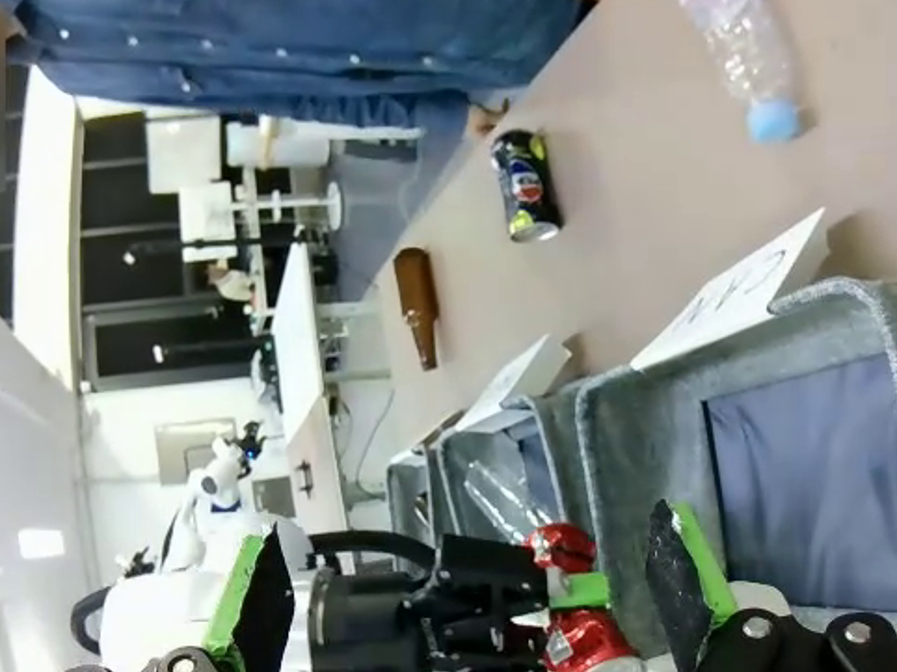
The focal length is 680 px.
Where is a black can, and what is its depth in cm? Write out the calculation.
Location: (520, 149)
Endpoints: (513, 130), (538, 239)
Apparent span = √((538 − 513)² + (239 − 130)²) = 112 px
True span ≈ 11.9 cm
Depth = focal length × true span / apparent span = 680 × 11.9 / 112 = 72.2 cm
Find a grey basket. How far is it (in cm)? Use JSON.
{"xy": [639, 442], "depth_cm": 51.6}
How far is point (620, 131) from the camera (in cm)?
56.2
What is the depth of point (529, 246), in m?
0.754
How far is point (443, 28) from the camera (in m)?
0.691
